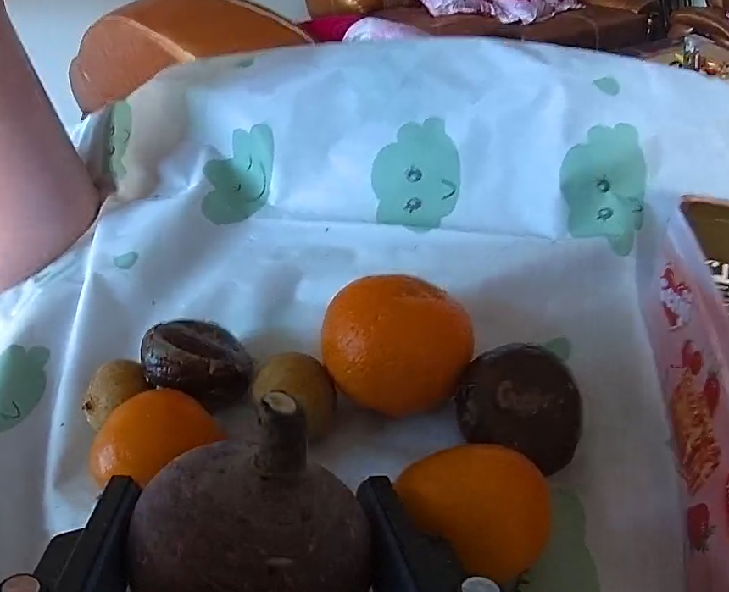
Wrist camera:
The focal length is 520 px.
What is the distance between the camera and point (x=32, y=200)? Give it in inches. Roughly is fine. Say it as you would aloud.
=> Ten inches.
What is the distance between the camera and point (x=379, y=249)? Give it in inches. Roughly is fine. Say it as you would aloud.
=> Nine inches.
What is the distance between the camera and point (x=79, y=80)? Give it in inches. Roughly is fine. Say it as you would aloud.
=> Sixty inches.
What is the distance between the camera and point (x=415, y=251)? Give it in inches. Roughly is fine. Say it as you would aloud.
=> Nine inches.
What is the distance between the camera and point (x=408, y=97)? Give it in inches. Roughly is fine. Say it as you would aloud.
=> Ten inches.
